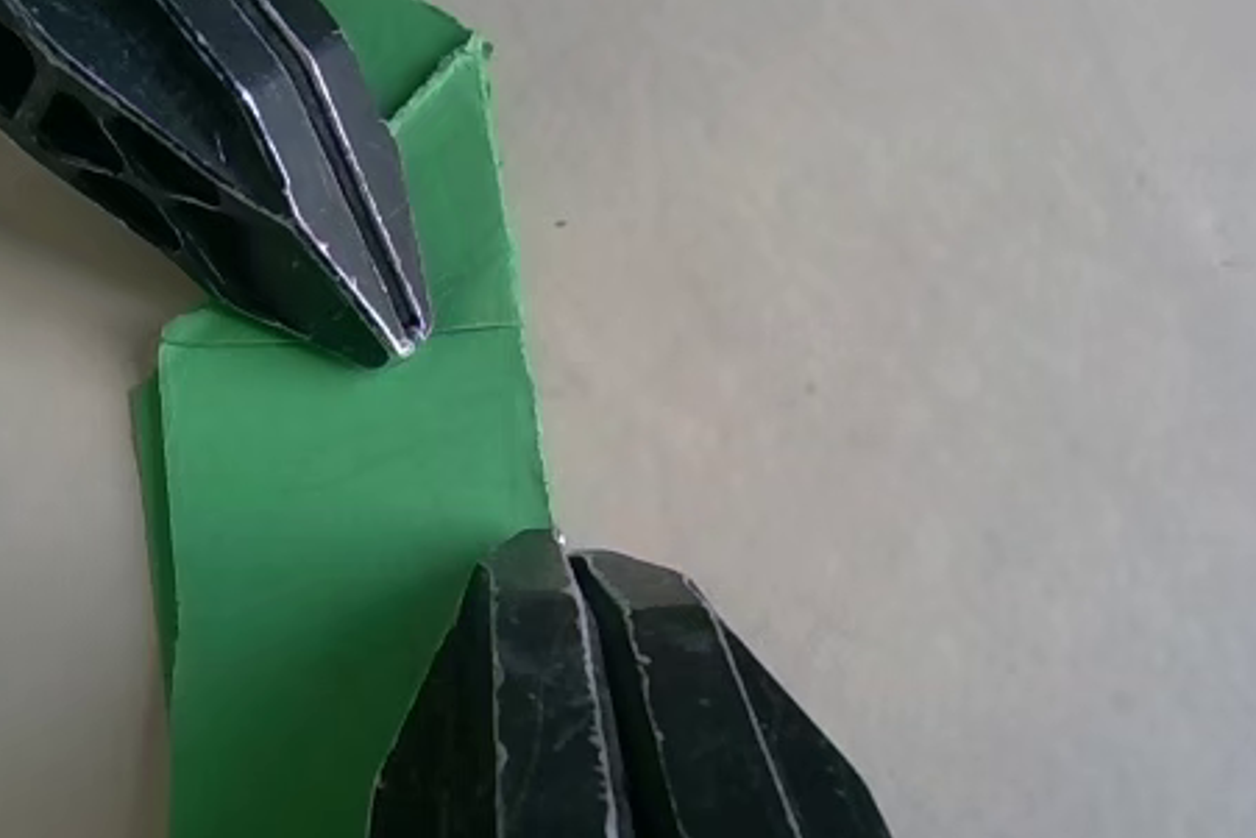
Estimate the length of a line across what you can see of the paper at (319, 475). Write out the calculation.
Actual span ≈ 3.9 cm
Endpoints: (143, 484), (541, 464)
Span in the image = √((541 - 143)² + (484 - 464)²) = 399 px
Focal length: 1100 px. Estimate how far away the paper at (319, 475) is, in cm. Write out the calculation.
Distance = focal length · actual span / span in the image = 1100 · 3.9 / 399 = 10.8 cm
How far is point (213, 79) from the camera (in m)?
0.096
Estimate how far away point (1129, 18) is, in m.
0.148
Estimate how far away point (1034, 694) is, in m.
0.103
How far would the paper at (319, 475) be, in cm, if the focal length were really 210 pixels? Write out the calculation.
Distance = focal length · actual span / span in the image = 210 · 3.9 / 399 = 2.1 cm
